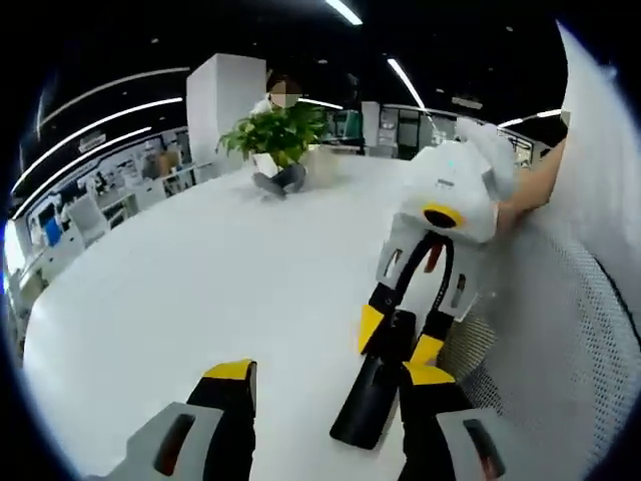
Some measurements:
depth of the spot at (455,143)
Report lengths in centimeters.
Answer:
10.0 centimeters
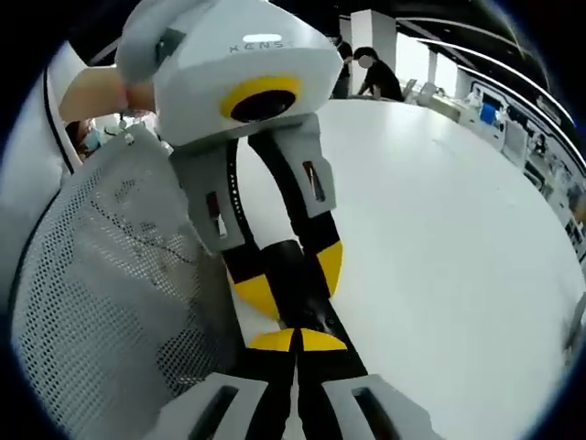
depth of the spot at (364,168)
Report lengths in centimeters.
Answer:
27.9 centimeters
